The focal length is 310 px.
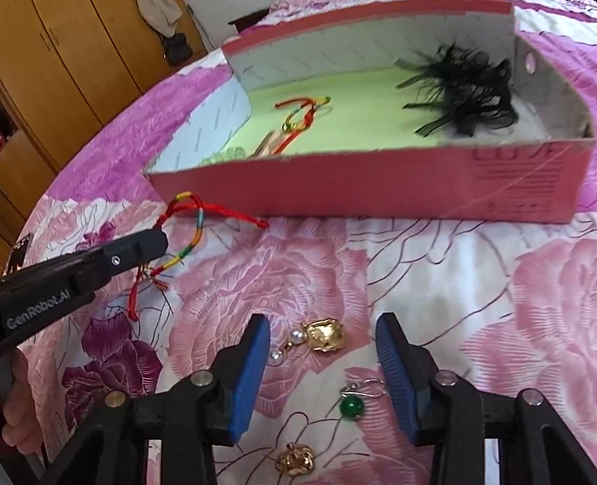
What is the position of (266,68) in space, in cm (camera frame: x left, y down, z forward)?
(3.4, -17.1, 26.3)

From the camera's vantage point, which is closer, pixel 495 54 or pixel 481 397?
pixel 481 397

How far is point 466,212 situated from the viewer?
12.8 cm

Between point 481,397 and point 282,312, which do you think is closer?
point 481,397

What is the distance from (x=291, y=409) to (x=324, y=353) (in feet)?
0.091

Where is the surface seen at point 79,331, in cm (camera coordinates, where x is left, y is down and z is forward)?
(16.0, 6.3, 17.1)

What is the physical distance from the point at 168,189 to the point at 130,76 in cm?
204.8

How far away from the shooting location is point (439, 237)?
132 millimetres

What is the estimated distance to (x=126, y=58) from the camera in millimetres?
1509

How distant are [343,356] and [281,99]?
25.7 centimetres

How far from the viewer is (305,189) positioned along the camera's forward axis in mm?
150

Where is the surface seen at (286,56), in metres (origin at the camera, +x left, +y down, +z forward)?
(0.014, -0.174, 0.246)

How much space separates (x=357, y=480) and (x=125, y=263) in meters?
0.147

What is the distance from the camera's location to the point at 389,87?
233mm

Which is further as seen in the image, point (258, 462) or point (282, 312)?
point (282, 312)

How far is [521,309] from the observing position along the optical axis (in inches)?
3.76

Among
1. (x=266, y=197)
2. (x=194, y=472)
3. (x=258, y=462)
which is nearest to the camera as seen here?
(x=194, y=472)

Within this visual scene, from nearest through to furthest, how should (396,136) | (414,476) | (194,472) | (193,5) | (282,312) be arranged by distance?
1. (194,472)
2. (414,476)
3. (282,312)
4. (396,136)
5. (193,5)

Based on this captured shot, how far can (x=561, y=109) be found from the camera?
118 millimetres

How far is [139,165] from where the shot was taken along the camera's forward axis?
1.050ft

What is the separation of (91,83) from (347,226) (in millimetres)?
2025

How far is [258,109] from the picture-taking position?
0.298 meters

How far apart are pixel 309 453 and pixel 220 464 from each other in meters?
0.039
